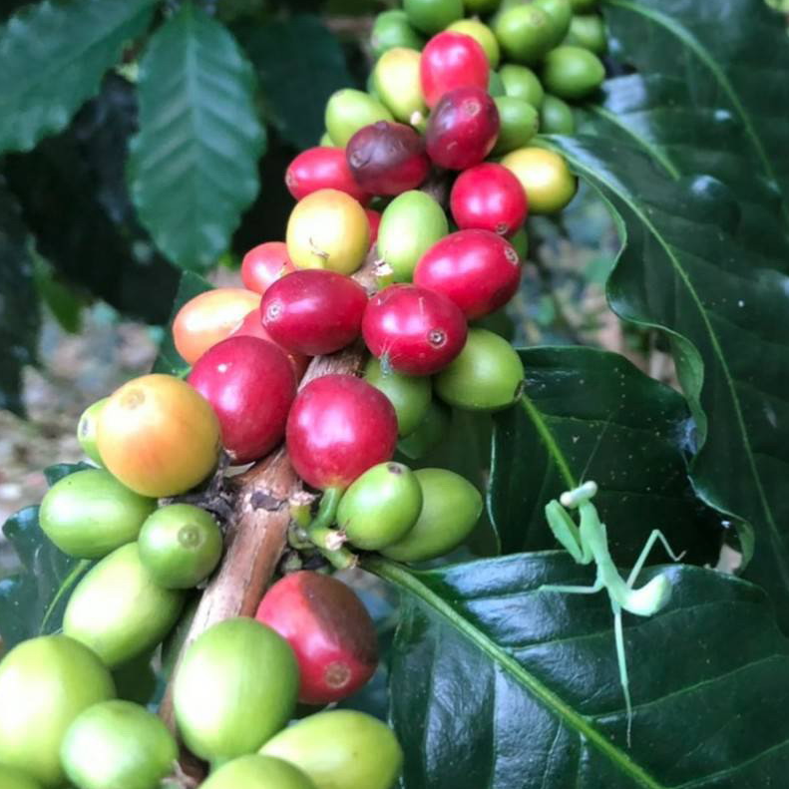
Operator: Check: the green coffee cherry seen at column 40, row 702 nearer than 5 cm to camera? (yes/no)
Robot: no
